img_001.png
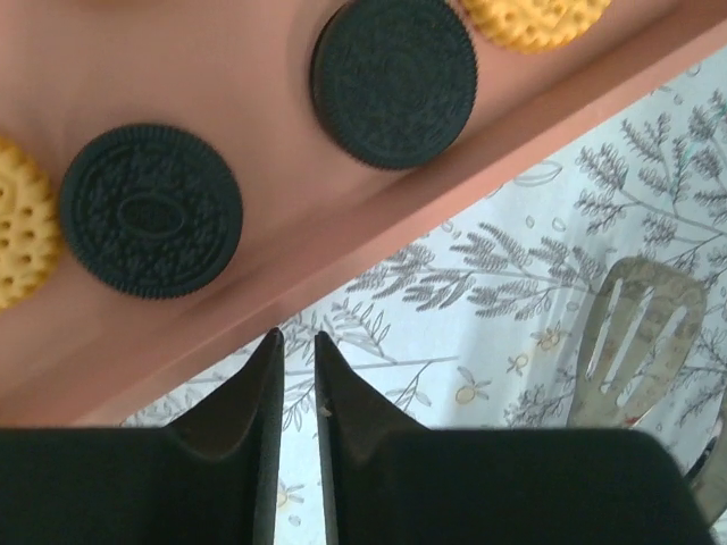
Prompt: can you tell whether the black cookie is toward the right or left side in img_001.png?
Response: Left

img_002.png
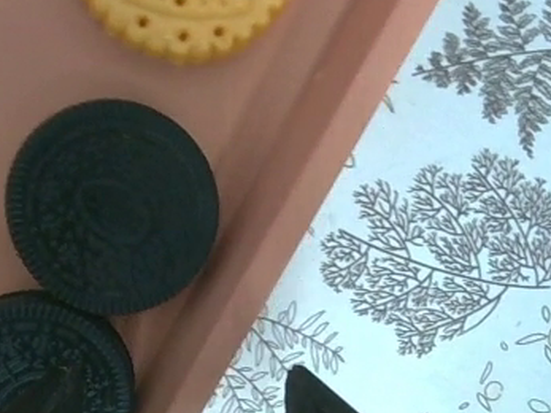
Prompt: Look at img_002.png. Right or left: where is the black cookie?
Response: Left

